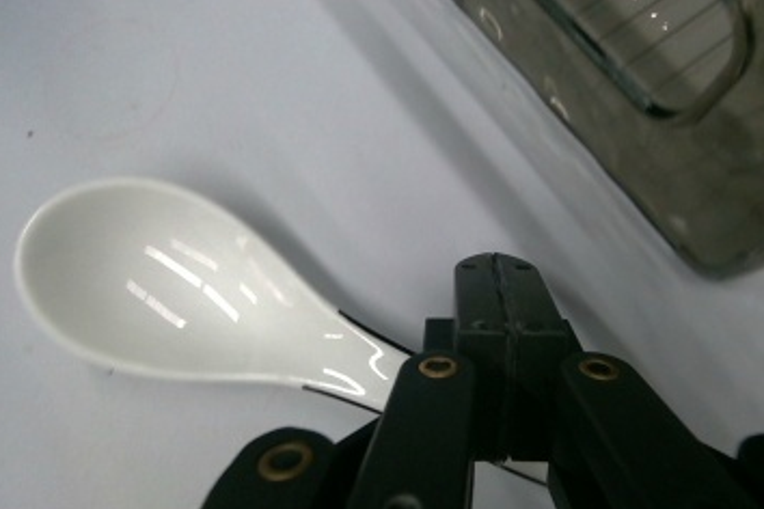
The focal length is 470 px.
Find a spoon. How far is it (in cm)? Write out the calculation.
Location: (160, 290)
Edges: (19, 251), (340, 316)
Apparent span = sqrt((340 - 19)**2 + (316 - 251)**2) = 328 px
True span ~ 7.2 cm
Depth = focal length * true span / apparent span = 470 * 7.2 / 328 = 10.3 cm
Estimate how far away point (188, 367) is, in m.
0.113
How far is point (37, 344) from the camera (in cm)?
11.8
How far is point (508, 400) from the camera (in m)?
0.077
